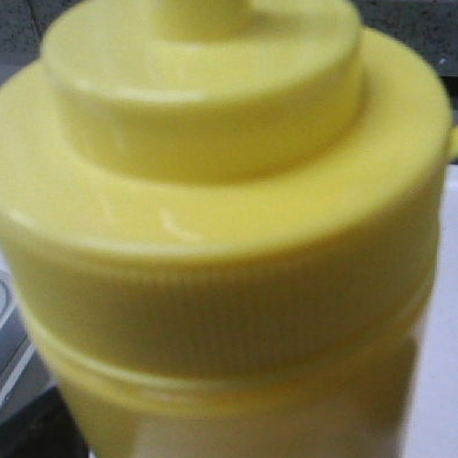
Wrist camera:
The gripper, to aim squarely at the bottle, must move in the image up.
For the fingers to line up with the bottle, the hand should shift 0.009 metres left.
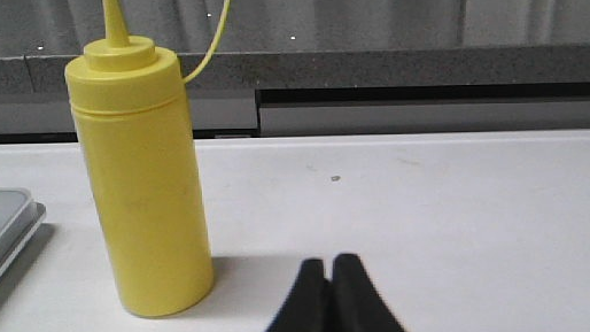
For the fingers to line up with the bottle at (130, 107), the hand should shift 0.111 metres left.
